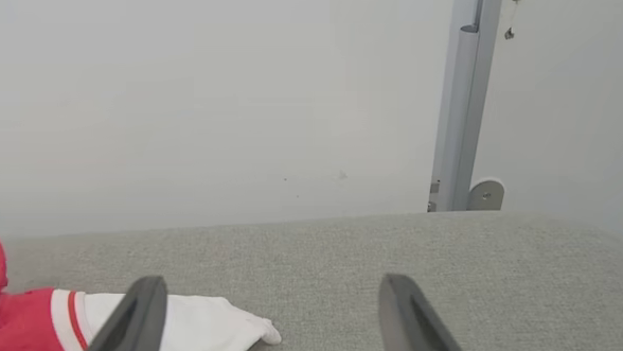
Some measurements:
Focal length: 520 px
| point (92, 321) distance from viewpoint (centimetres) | 28.2 |
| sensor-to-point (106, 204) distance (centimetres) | 60.0 |
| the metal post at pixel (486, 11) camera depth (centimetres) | 60.2 |
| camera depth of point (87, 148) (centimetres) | 56.1 |
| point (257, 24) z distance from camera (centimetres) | 51.4 |
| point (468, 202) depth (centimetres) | 73.7 |
